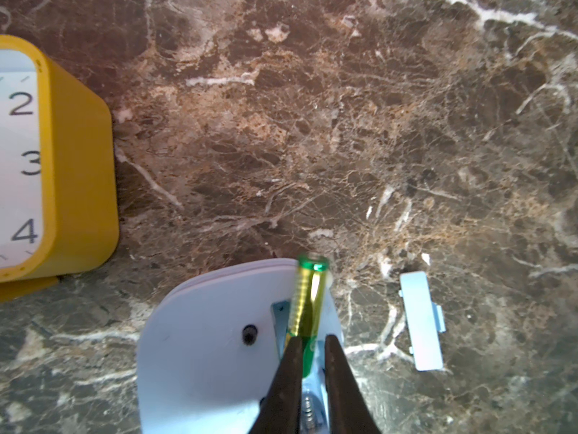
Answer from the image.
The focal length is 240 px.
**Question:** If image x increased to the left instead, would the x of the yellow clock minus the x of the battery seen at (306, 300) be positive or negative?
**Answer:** Positive.

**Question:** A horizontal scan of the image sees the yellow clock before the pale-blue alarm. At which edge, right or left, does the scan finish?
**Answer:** Right.

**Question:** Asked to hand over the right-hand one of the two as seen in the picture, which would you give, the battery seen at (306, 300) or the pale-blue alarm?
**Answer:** The battery.

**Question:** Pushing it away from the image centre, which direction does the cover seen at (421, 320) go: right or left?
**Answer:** Right.

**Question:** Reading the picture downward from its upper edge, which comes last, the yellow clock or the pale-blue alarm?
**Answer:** The pale-blue alarm.

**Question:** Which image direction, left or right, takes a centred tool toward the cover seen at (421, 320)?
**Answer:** Right.

